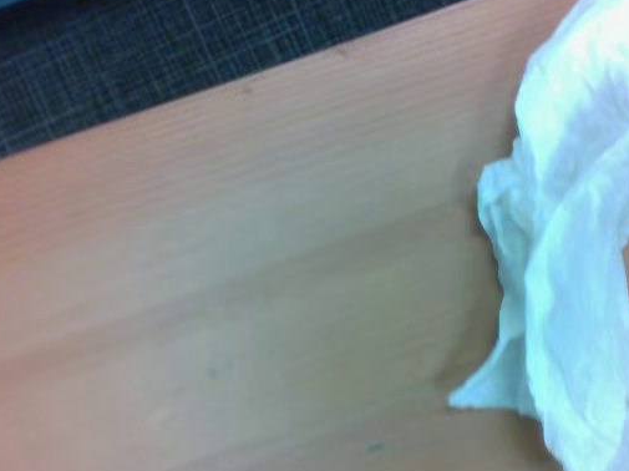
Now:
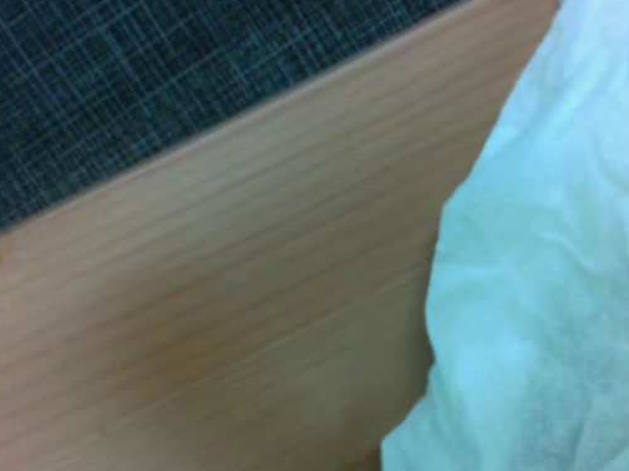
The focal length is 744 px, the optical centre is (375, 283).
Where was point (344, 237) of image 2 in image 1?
[510, 75]
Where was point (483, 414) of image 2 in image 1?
[568, 148]
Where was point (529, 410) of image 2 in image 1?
[589, 149]
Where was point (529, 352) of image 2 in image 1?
[591, 127]
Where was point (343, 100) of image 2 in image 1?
[518, 12]
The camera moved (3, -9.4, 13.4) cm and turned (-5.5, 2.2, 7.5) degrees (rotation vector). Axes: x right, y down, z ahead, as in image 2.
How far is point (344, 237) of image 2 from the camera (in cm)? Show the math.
Match in image 1: (510, 75)
Lens distortion: small
Without the rotation = (510, 75) rotated by (5.5, -2.2, -7.5) degrees = (451, -17)
Disparity in y = -17 - 237 = -254 px
Pixels from centre = -17 - 283 = -300 px
Depth = (focal length · move down - pixels from centre · move ahead) / disparity = (744 · (-9.4) - (-300) · 13.4) / (-254) = (-6993.6 - (-4020)) / (-254) = -2973.6 / (-254) = 11.7 cm
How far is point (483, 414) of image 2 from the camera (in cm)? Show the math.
Match in image 1: (568, 148)
Lens distortion: small
Without the rotation = (568, 148) rotated by (5.5, -2.2, -7.5) degrees = (518, 52)
Disparity in y = 52 - 414 = -362 px
Pixels from centre = 52 - 283 = -231 px
Depth = (focal length · move down - pixels from centre · move ahead) / disparity = (744 · (-9.4) - (-231) · 13.4) / (-362) = (-6993.6 - (-3095.4)) / (-362) = -3898.2 / (-362) = 10.8 cm
